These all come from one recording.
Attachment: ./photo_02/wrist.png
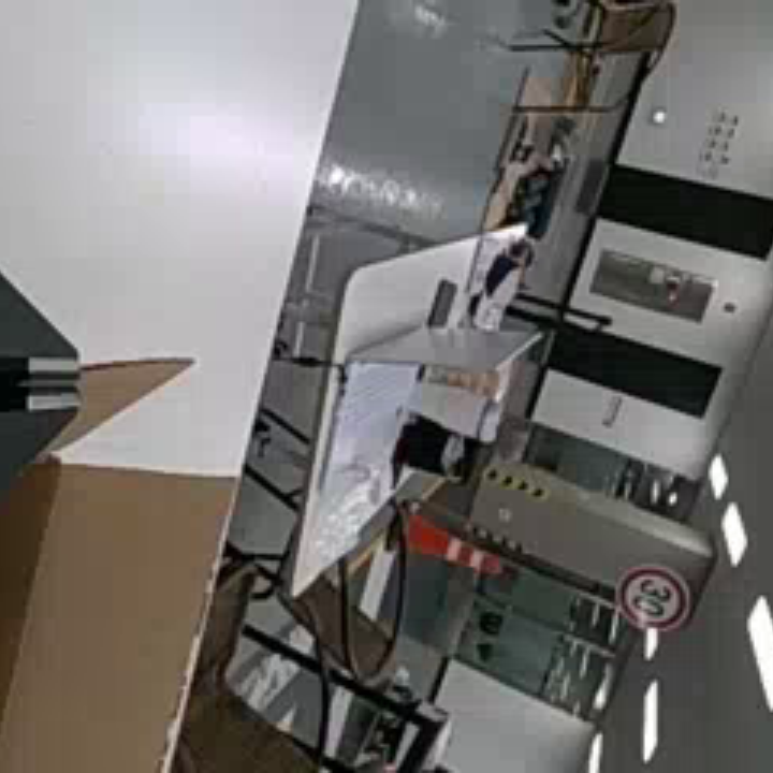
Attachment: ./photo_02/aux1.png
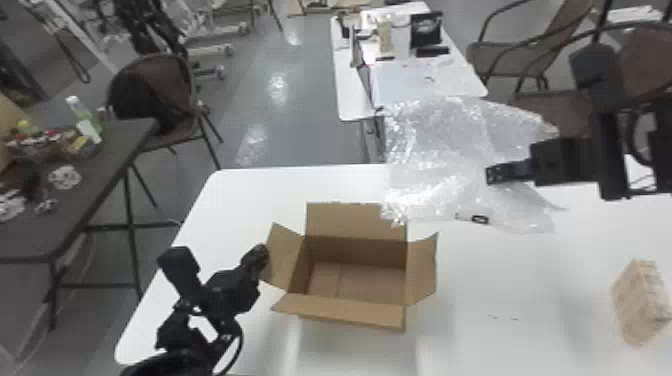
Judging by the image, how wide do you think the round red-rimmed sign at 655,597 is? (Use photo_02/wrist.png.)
Looks like 1.4 ft.
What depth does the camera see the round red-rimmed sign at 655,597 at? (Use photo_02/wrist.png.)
I'd estimate 15.0 ft.
